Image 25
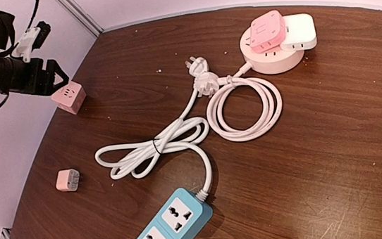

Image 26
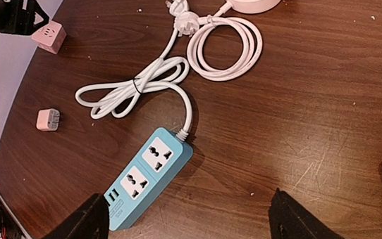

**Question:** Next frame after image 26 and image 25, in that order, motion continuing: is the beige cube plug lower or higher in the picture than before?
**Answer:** Lower.

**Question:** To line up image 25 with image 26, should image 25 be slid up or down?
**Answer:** Up.

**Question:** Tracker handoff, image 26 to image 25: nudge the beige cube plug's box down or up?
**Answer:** Down.

